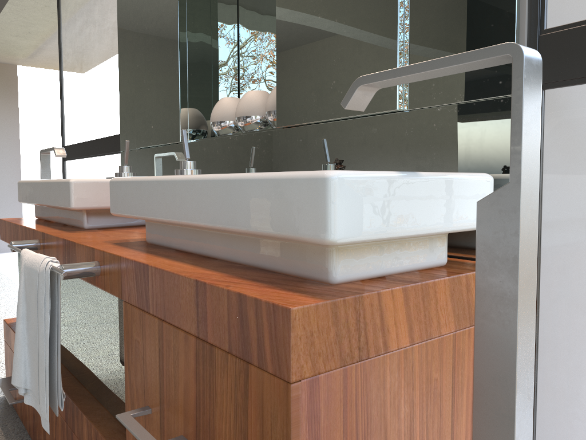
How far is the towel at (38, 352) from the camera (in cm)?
116.9
